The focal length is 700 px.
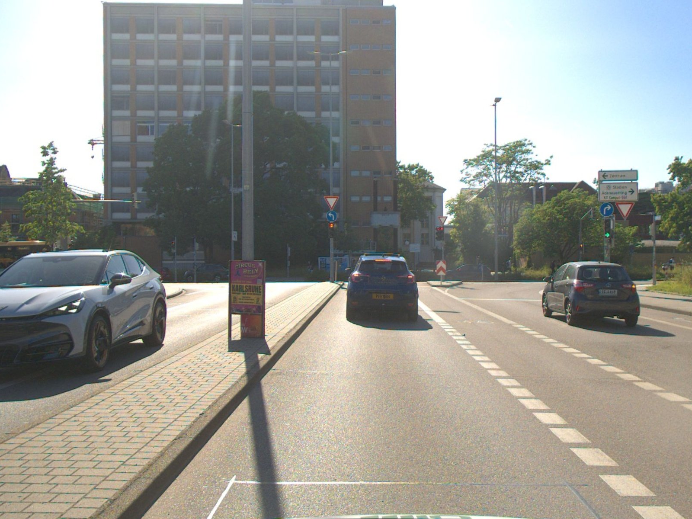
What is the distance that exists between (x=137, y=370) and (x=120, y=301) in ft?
3.80

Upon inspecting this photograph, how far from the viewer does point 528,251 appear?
228 feet

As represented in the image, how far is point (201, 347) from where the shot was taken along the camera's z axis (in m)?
10.7

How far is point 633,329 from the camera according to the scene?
15.9 metres

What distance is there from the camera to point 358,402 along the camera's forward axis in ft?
24.7

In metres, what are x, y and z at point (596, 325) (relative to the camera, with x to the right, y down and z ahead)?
(6.02, 1.52, 16.53)

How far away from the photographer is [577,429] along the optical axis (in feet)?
21.1

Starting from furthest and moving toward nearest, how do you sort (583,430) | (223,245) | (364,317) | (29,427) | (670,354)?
(223,245)
(364,317)
(670,354)
(583,430)
(29,427)

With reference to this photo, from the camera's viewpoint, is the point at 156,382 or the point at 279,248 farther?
the point at 279,248

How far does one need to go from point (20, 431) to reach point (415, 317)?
1215 cm

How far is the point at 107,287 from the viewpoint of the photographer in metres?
9.93

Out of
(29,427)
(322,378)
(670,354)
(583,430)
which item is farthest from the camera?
(670,354)

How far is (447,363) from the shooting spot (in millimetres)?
10333

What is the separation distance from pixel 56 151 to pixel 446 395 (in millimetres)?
25809

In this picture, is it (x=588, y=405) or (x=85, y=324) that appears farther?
(x=85, y=324)

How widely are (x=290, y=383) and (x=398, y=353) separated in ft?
10.4

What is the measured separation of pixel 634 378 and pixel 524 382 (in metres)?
1.64

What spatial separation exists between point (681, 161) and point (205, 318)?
6549 cm

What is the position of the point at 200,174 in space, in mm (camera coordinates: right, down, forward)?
(-15431, -8609, 75199)

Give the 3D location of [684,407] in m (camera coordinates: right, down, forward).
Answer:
(3.67, 1.53, 7.42)

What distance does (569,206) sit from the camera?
67.6 metres

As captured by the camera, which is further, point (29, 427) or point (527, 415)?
point (527, 415)

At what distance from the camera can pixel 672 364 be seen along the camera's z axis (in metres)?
10.5
